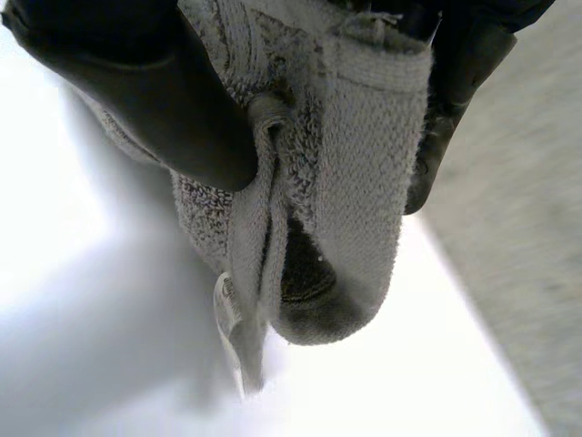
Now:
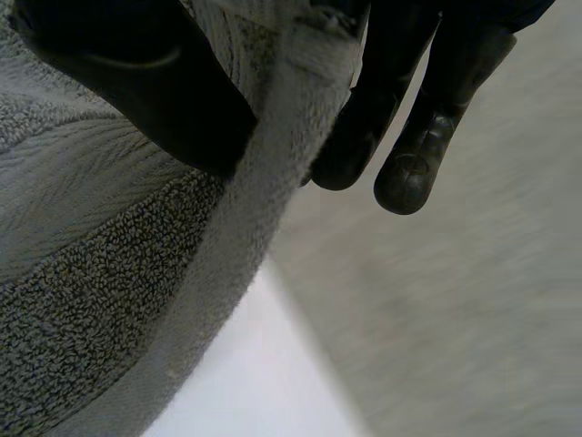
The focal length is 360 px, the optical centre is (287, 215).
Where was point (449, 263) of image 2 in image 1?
out of view
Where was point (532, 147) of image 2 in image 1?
out of view
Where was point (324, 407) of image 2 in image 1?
[491, 364]
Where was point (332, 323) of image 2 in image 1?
[502, 274]
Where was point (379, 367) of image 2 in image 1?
[565, 328]
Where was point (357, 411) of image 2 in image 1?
[529, 376]
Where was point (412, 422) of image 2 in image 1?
out of view
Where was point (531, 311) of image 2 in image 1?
out of view
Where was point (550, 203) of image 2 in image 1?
out of view
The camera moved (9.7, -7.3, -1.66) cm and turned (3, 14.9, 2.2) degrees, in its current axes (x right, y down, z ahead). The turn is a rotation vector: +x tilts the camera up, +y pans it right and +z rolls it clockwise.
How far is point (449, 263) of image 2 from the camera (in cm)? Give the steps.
Match in image 1: out of view, so can't triangulate
Estimated depth ~ 50.4 cm
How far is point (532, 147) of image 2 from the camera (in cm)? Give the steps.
Match in image 1: out of view, so can't triangulate
Estimated depth ~ 45.4 cm
